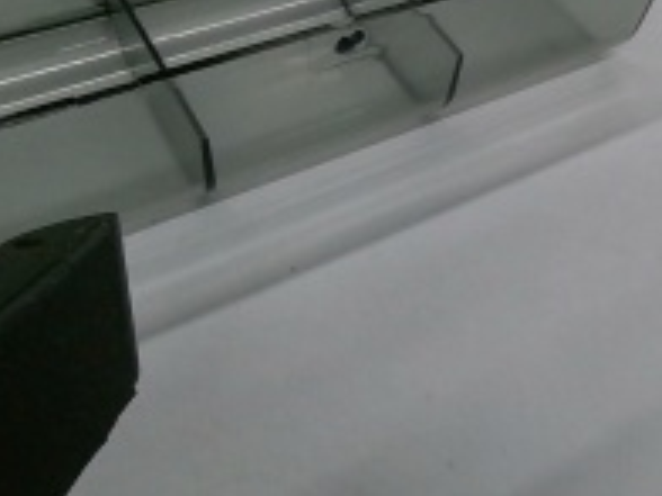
Q1. the depth at the spot at pixel (x=200, y=254)? Reply in plain English.
A1. Roughly 15.8 centimeters.

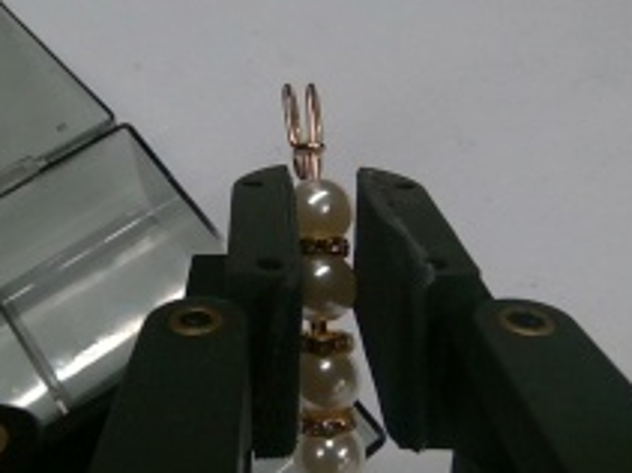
Q2. the depth at the spot at pixel (x=265, y=190)? Reply in plain English.
A2. Roughly 10.2 centimeters.

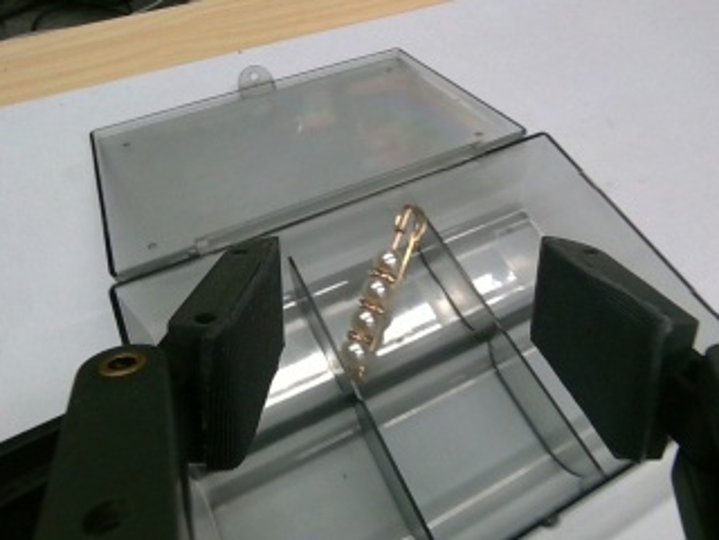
Q3. the depth at the spot at pixel (x=378, y=129)? Reply in plain English.
A3. Roughly 25.8 centimeters.

